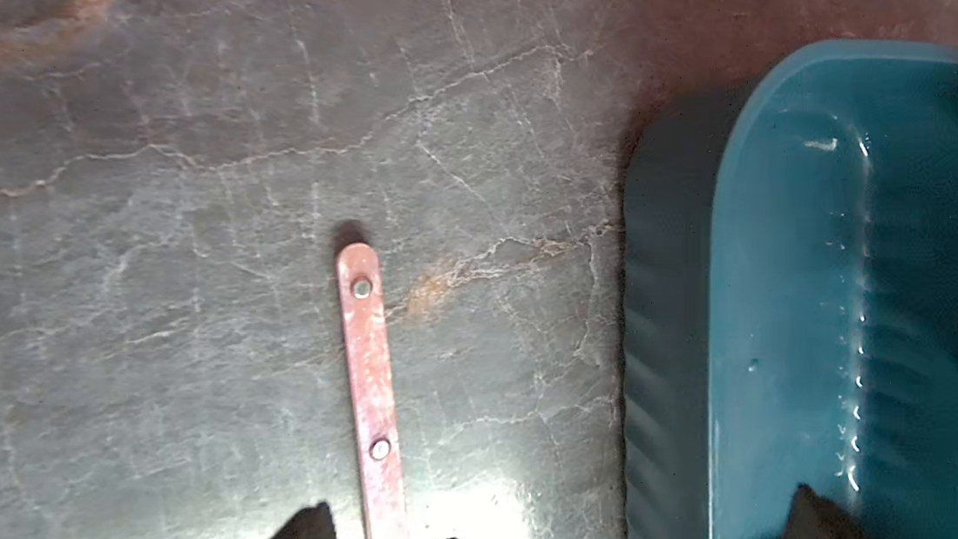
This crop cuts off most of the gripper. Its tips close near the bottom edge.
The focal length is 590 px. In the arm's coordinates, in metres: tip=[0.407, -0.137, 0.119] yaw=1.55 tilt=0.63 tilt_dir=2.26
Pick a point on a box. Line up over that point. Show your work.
Box: pixel (676, 369)
Spot straight below the gripper: (406, 346)
Error right in the picture ≈ 0.072 m
Error up in the picture ≈ -0.006 m
Picture right, in the arm's axes = (cos(yaw), sin(yaw)) = (cos(1.55), sin(1.55)) = (0.021, 1.000)
Picture up, in the arm's axes = (-sin(yaw), cos(yaw)) = (-1.000, 0.021)
Move = error right × picture right + error up × picture up = 0.072 × (0.021, 1.000) + (-0.006) × (-1.000, 0.021) = (0.008, 0.072) m
Target = tip + move = (0.407, -0.137) + (0.008, 0.072) = (0.415, -0.065) m
Distance to move = √(0.008² + 0.072²) = 0.072 m
Already lined up (within 0.02 m)? 0.072 ≥ 0.02, so no
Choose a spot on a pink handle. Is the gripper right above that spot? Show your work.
Pink handle: pixel (373, 386)
Spot straight below the gripper: (406, 346)
Error right in the picture ≈ -0.012 m
Error up in the picture ≈ -0.007 m
Picture right, in the arm's axes = (cos(yaw), sin(yaw)) = (cos(1.55), sin(1.55)) = (0.021, 1.000)
Picture up, in the arm's axes = (-sin(yaw), cos(yaw)) = (-1.000, 0.021)
Move = error right × picture right + error up × picture up = -0.012 × (0.021, 1.000) + (-0.007) × (-1.000, 0.021) = (0.007, -0.012) m
Target = tip + move = (0.407, -0.137) + (0.007, -0.012) = (0.414, -0.149) m
Distance to move = √(0.007² + (-0.012)²) = 0.014 m
Lined up (within 0.02 m)? 0.014 < 0.02, so yes
